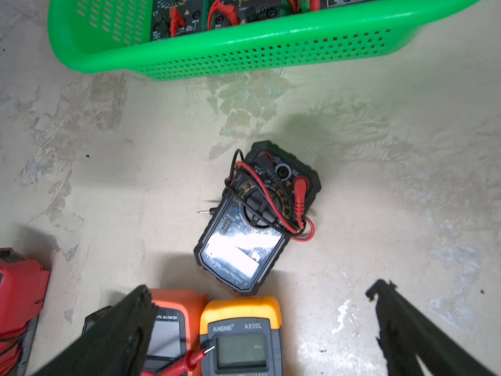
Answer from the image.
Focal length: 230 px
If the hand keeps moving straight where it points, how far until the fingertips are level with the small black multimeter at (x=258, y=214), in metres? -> Approximately 0.088 m.
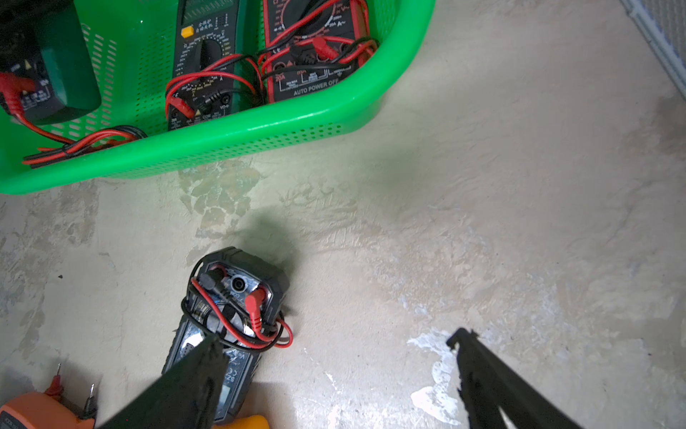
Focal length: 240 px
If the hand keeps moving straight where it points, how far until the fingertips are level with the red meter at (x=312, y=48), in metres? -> Approximately 0.166 m.
